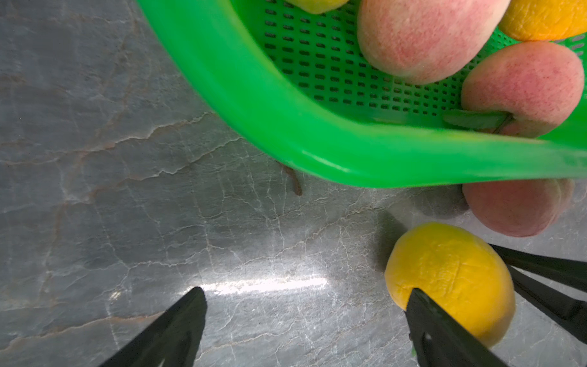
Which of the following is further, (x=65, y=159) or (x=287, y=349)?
(x=287, y=349)

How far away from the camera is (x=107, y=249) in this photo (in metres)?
0.12

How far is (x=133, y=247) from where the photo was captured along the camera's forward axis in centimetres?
12.1

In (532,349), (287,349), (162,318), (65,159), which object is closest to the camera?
(162,318)

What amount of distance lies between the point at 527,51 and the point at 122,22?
25.7 cm

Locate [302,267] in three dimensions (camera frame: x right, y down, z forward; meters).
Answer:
(0.007, 0.057, 0.157)

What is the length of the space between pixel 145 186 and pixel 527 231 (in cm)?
27.7

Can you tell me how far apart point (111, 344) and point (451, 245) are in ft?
0.68

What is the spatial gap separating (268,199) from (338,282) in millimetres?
86

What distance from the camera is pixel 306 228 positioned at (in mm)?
156

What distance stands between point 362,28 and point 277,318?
0.18 m

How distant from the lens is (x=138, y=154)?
118 mm

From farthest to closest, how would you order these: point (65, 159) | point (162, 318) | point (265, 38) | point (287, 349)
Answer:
1. point (287, 349)
2. point (265, 38)
3. point (65, 159)
4. point (162, 318)

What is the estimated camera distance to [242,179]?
0.14 metres

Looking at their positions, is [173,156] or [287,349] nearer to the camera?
[173,156]

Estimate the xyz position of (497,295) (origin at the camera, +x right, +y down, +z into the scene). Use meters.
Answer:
(0.123, 0.063, 0.124)

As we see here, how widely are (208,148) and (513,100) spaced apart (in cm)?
21.8

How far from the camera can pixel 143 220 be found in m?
0.12

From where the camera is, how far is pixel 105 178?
0.11 m

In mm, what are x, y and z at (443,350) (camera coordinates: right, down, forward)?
(50, 52, 70)

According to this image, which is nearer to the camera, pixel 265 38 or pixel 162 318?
pixel 162 318

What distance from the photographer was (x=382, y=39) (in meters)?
0.11

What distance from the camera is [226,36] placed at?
0.143ft
